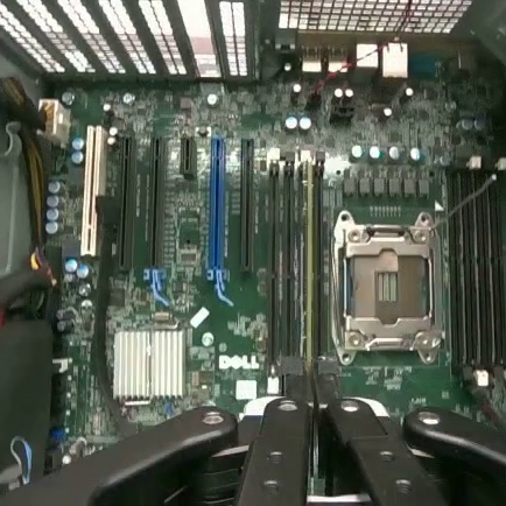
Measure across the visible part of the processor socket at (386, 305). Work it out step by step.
Physical span ≈ 8.4 cm
Opposite edges: (385, 226), (387, 350)
Span in pixels = √((387 - 385)² + (350 - 226)²) = 124 px
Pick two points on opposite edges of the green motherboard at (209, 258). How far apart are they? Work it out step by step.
Physical span ≈ 26.0 cm
Opposite edges: (67, 267), (450, 245)
Span in pixels = √((450 - 67)² + (267 - 245)²) = 384 px
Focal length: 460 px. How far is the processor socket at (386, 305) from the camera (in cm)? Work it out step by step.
Depth = focal length · physical span / span in pixels = 460 · 8.4 / 124 = 31.2 cm
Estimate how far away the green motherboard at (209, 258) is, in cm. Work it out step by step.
Depth = focal length · physical span / span in pixels = 460 · 26.0 / 384 = 31.1 cm
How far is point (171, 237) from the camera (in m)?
0.31
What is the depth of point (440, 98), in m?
0.33
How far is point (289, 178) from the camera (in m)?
0.32
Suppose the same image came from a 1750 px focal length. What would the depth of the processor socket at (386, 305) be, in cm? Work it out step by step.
Depth = focal length · physical span / span in pixels = 1750 · 8.4 / 124 = 118.5 cm
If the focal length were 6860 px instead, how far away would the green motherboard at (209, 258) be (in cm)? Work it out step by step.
Depth = focal length · physical span / span in pixels = 6860 · 26.0 / 384 = 464.5 cm
